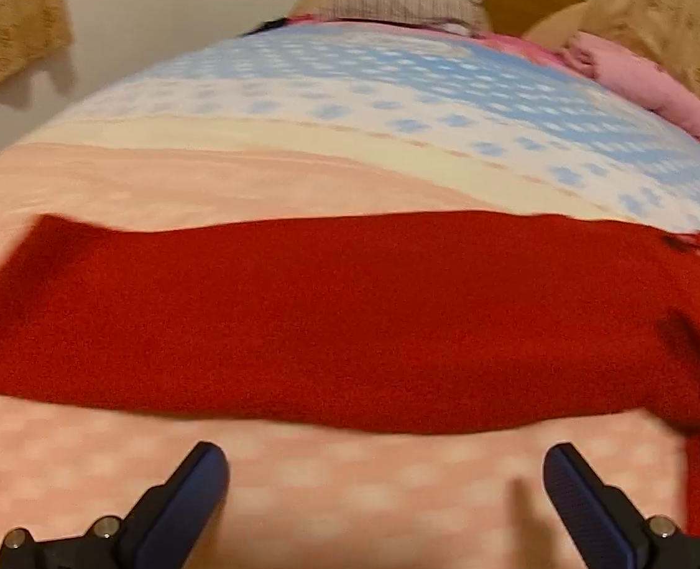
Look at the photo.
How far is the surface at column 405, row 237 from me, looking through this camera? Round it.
0.20 meters
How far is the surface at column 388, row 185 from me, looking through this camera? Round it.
0.24 meters
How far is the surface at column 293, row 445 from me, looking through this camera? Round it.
0.12 meters
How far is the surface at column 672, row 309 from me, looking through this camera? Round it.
0.16 meters
